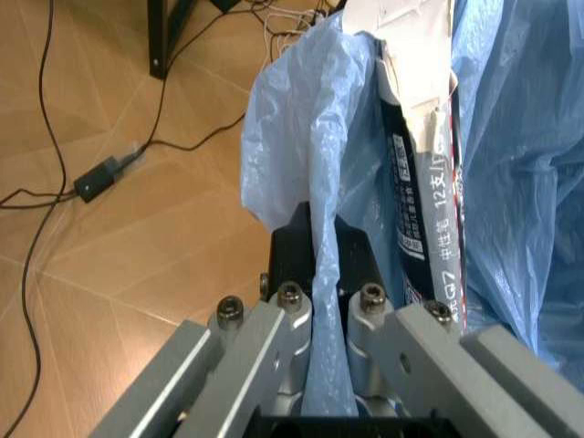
How much distance separates the camera from the point at x=187, y=168?

39.8 inches

Compare the point at x=113, y=160 with the point at x=234, y=62: which one is closer to the camera?

the point at x=113, y=160

How far away does the point at x=48, y=81 sit from the point where this was shot?

37.7 inches

I want to know how far the point at x=115, y=248 is from the camera.

32.9 inches

Tell me whether the point at x=97, y=57 is closer to the camera than the point at x=227, y=270. Answer yes or no.

no

dist the point at x=115, y=248 to the point at x=48, y=81?

20.2 inches

How far apart are the point at x=113, y=160 and the point at x=97, y=57 in real space, point to point?

15.0 inches

